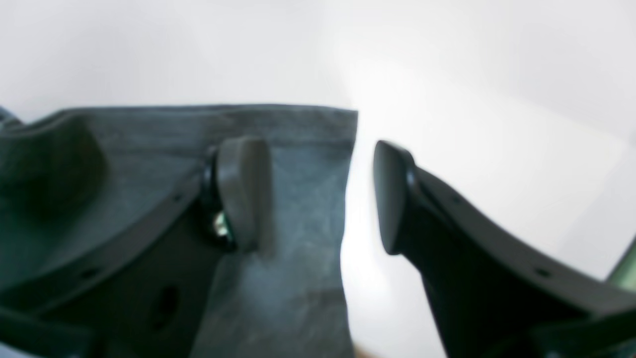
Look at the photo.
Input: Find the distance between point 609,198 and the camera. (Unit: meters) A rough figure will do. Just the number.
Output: 0.17
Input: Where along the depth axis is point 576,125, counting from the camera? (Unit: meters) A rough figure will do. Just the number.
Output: 0.15
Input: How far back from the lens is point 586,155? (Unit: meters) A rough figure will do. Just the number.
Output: 0.15
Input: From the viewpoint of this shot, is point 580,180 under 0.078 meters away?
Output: No.
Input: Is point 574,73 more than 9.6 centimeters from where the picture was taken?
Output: Yes.
